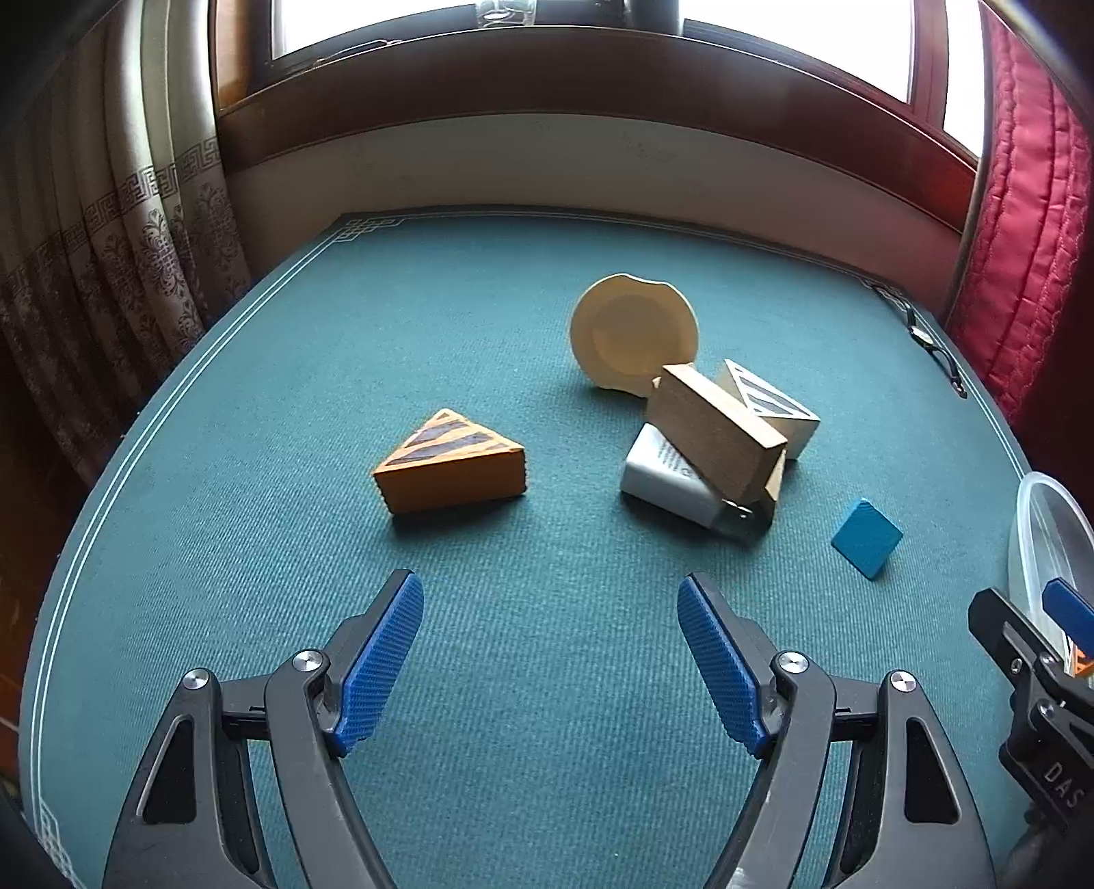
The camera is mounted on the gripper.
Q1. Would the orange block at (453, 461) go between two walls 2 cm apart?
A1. no

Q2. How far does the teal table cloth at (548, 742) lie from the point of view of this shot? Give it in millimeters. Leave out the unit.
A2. 117

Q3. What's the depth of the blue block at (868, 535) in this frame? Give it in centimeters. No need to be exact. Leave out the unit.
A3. 15

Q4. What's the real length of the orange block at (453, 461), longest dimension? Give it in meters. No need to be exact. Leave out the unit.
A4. 0.06

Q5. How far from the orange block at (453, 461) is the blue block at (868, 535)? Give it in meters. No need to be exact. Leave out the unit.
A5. 0.19

